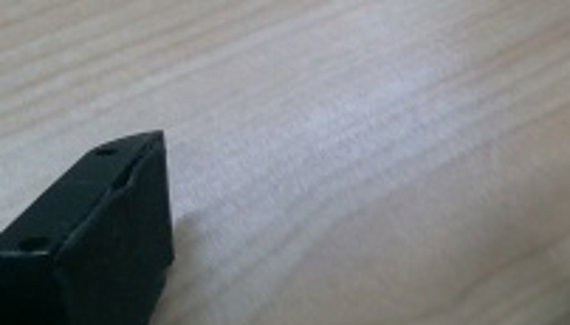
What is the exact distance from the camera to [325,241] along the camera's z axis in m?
0.108

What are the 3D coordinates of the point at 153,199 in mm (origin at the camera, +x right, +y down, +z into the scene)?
(-18, 5, 85)

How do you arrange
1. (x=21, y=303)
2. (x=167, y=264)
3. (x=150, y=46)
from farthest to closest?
(x=150, y=46)
(x=167, y=264)
(x=21, y=303)

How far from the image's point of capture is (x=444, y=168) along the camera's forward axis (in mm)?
115

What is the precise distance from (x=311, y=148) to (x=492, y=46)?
0.047 meters

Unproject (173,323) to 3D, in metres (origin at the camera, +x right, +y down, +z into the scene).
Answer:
(-0.018, 0.026, 0.102)

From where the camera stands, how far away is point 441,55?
127 mm

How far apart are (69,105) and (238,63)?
0.033m

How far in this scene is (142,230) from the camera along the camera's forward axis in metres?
0.082

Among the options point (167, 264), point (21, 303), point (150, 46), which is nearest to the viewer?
point (21, 303)

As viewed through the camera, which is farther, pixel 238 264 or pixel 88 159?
pixel 238 264

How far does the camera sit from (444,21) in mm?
131

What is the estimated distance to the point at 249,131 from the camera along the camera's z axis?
11.8 cm

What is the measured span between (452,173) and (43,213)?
74 mm

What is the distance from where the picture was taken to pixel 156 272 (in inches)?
3.61

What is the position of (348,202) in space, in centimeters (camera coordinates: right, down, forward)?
(1.2, 0.7, 11.2)

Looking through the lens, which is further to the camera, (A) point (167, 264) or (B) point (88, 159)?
(A) point (167, 264)

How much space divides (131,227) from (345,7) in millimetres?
75

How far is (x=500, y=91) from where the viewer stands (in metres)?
0.123

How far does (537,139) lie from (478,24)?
30 millimetres

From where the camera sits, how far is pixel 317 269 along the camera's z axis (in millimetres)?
106

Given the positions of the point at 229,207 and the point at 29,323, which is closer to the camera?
the point at 29,323
